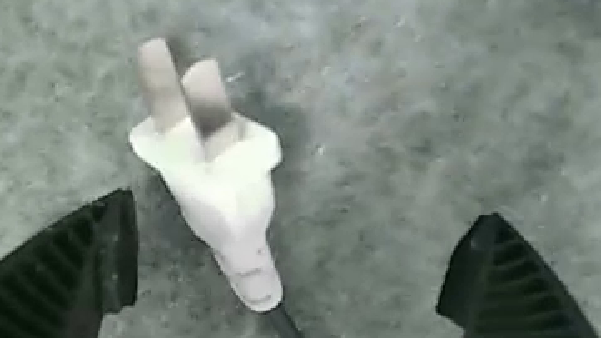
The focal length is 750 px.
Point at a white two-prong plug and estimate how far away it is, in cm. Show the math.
Location: (213, 154)
Endpoints: (177, 199), (271, 131)
Size in the image = √((271 - 177)² + (199 - 131)²) = 116 px
Actual size ≈ 1.9 cm
Depth = focal length × actual size / size in the image = 750 × 1.9 / 116 = 12.3 cm
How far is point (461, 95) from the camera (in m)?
0.125
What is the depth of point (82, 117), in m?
0.124
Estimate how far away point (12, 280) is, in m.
0.102
